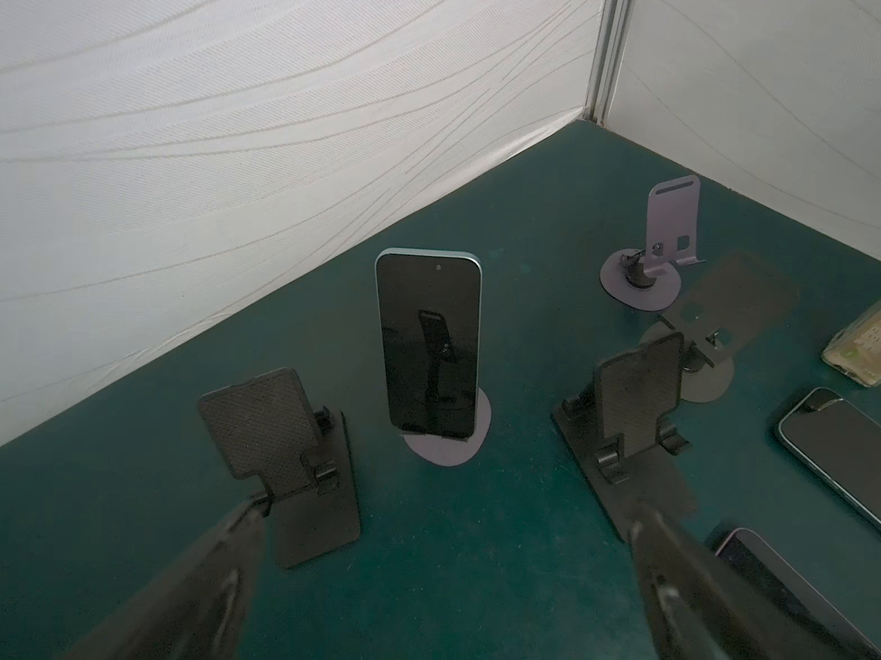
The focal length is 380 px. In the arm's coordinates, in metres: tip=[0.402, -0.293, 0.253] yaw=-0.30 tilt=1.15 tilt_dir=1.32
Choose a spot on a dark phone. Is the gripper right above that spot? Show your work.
Dark phone: at (744, 548)
Going straight down, the gripper lands at: (474, 599)
Error right in the image ≈ 0.199 m
Error up in the image ≈ 0.025 m
Image right, in the arm's axes = (cos(yaw), sin(yaw)) = (cos(-0.30), sin(-0.30)) = (0.955, -0.296)
Image up, in the arm's axes = (-sin(yaw), cos(yaw)) = (0.296, 0.955)
Move = error right × image right + error up × image up = 0.199 × (0.955, -0.296) + 0.025 × (0.296, 0.955) = (0.197, -0.035) m
New position = tip + move = (0.402, -0.293) + (0.197, -0.035) = (0.599, -0.328) m
Distance to move = √(0.197² + (-0.035)²) = 0.200 m
Lined up (within 0.02 m)? 0.200 ≥ 0.02, so no
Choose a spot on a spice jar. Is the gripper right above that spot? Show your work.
Spice jar: at (868, 347)
Going straight down, the gripper lands at: (474, 599)
Error right in the image ≈ 0.344 m
Error up in the image ≈ 0.156 m
Image right, in the arm's axes = (cos(yaw), sin(yaw)) = (cos(-0.30), sin(-0.30)) = (0.955, -0.296)
Image up, in the arm's axes = (-sin(yaw), cos(yaw)) = (0.296, 0.955)
Move = error right × image right + error up × image up = 0.344 × (0.955, -0.296) + 0.156 × (0.296, 0.955) = (0.375, 0.047) m
New position = tip + move = (0.402, -0.293) + (0.375, 0.047) = (0.777, -0.246) m
Distance to move = √(0.375² + 0.047²) = 0.378 m
Lined up (within 0.02 m)? 0.378 ≥ 0.02, so no
